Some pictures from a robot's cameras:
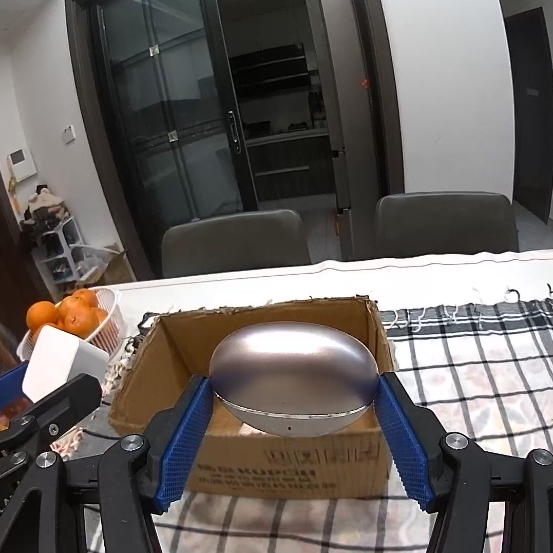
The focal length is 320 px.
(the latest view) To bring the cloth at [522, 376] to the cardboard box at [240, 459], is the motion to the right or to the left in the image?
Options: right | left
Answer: left
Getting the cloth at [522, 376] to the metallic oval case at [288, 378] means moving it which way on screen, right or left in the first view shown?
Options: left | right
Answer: left
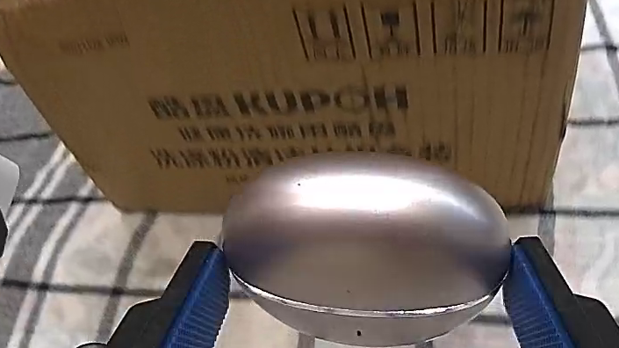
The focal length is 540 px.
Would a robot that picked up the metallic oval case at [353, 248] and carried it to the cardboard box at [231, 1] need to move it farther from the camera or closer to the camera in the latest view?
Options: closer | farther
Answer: farther
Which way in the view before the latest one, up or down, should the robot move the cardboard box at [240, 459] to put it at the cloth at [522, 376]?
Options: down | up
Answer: up
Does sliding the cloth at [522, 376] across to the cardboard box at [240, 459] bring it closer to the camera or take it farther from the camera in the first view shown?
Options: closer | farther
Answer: closer
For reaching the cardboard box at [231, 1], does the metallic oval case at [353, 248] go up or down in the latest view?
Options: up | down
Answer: up
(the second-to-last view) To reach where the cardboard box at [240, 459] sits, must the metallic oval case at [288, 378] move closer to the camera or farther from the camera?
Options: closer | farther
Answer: farther
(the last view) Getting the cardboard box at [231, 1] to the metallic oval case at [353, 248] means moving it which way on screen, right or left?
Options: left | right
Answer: right
